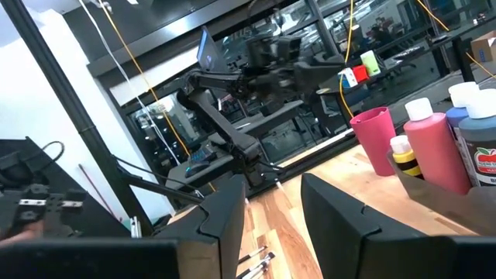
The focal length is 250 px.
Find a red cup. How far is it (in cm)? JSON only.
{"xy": [373, 126], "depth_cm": 49.8}
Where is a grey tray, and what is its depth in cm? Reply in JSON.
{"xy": [469, 209], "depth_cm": 29.8}
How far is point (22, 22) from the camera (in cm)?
63.2
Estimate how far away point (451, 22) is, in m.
3.364
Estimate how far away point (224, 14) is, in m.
3.752
